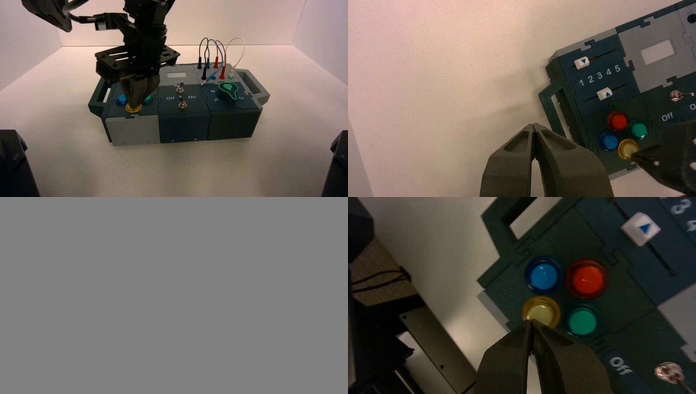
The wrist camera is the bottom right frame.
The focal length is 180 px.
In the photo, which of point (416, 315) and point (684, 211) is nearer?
point (684, 211)

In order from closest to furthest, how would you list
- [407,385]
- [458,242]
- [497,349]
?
1. [497,349]
2. [458,242]
3. [407,385]

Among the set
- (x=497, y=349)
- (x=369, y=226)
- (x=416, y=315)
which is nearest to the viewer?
(x=497, y=349)

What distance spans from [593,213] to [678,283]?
0.266ft

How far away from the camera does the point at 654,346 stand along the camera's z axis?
0.459ft

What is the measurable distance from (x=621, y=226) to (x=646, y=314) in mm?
70

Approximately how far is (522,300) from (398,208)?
0.800ft

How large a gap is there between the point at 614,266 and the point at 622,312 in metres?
0.038

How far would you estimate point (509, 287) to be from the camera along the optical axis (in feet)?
0.506

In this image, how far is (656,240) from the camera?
0.124 meters

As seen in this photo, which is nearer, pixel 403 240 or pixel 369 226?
pixel 369 226

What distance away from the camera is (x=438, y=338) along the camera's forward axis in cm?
42.6

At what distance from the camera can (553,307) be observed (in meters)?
0.146

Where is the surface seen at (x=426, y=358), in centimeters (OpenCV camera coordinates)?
(-21.1, 14.3, 38.3)

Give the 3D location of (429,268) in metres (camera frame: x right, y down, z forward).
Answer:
(-0.137, -0.040, 0.260)

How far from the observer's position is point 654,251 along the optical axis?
126mm

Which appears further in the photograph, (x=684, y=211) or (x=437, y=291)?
(x=437, y=291)

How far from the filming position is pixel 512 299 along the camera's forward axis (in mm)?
156

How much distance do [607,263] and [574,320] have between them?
5.1 centimetres

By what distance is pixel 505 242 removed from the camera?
0.147m

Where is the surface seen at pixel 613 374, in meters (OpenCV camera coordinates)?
(0.080, 0.070, 0.151)

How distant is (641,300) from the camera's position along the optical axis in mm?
135

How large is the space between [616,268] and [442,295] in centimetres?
23.5
